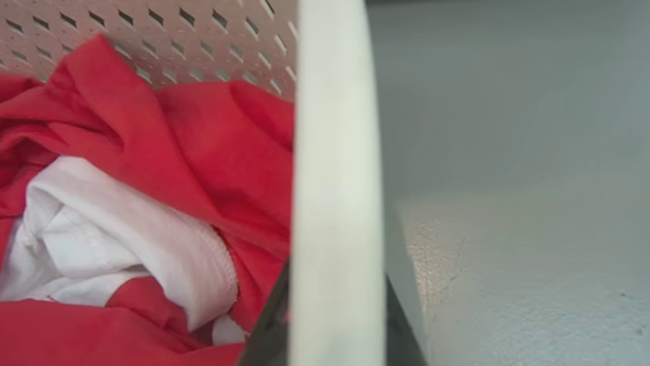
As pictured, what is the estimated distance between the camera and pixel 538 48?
0.756ft

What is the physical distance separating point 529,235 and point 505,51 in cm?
9.1

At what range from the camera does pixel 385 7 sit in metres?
0.259

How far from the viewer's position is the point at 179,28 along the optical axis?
0.181 metres

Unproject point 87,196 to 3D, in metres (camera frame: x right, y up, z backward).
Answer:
(-0.082, -0.005, -0.169)

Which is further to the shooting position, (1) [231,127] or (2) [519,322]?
(2) [519,322]

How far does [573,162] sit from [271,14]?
0.141 meters

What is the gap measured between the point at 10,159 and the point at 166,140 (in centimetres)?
7.8

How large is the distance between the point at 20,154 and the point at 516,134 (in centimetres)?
20.5

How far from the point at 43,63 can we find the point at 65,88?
3.4 cm

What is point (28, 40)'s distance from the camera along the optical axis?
0.660ft

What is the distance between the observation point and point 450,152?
223mm

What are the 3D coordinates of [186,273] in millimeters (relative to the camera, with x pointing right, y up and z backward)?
(-47, -31, -163)

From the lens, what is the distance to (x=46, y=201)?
177 millimetres

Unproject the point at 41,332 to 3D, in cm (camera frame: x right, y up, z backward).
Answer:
(-9.2, -4.9, -15.4)

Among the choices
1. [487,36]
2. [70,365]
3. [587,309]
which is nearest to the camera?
[70,365]

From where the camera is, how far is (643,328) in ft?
0.577

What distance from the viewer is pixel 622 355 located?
0.175 m

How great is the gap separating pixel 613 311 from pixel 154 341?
175mm

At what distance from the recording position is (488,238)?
0.205 metres

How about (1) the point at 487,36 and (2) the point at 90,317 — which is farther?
(1) the point at 487,36

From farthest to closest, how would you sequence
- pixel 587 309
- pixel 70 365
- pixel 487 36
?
pixel 487 36 > pixel 587 309 > pixel 70 365

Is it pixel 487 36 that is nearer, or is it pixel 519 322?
pixel 519 322
